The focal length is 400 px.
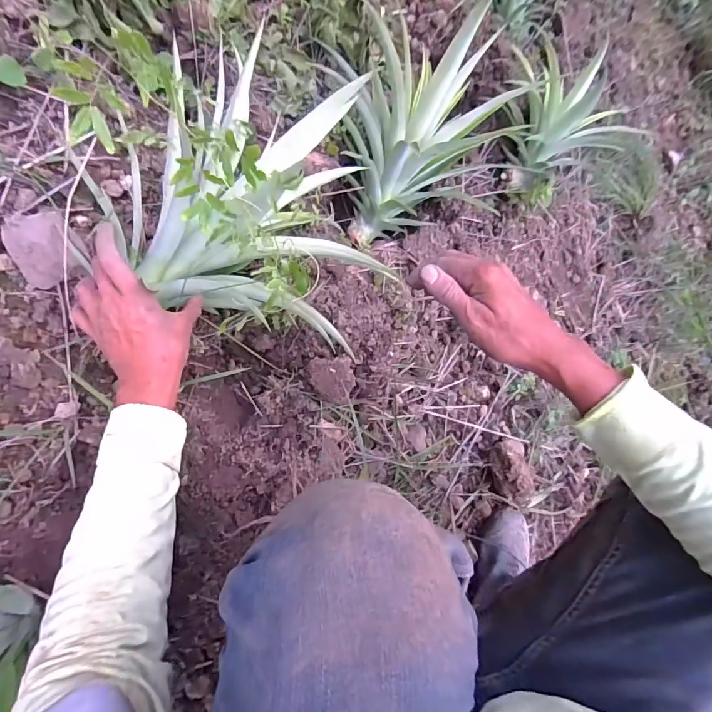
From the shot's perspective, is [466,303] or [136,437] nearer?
[466,303]

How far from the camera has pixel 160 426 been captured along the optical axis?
40.4cm

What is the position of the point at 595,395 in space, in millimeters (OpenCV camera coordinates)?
(189, 31, 317)

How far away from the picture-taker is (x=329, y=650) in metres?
0.16

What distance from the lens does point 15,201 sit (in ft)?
1.59

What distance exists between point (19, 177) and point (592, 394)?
65.1cm

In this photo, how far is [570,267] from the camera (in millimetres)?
950

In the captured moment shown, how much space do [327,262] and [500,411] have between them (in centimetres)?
43.4

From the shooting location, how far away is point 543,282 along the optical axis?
89.9 centimetres

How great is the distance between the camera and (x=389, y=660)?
0.511 feet

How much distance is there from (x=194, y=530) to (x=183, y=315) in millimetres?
259

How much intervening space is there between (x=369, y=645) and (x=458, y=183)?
2.535 feet

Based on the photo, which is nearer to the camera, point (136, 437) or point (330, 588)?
point (330, 588)

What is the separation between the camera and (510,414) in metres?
0.79

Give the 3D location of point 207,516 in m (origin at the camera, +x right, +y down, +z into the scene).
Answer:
(-0.182, 0.197, 0.496)

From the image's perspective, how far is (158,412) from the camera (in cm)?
40.6

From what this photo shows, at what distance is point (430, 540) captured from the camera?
0.20 m

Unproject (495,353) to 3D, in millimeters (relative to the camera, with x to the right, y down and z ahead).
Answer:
(119, -2, 342)

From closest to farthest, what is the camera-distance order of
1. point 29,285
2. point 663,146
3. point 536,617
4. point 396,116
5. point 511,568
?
point 536,617 → point 29,285 → point 396,116 → point 511,568 → point 663,146

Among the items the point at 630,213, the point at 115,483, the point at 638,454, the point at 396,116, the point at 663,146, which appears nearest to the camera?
the point at 638,454

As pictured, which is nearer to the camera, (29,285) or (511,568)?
(29,285)

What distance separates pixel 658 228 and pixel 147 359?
3.813ft

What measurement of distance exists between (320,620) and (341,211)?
2.385ft
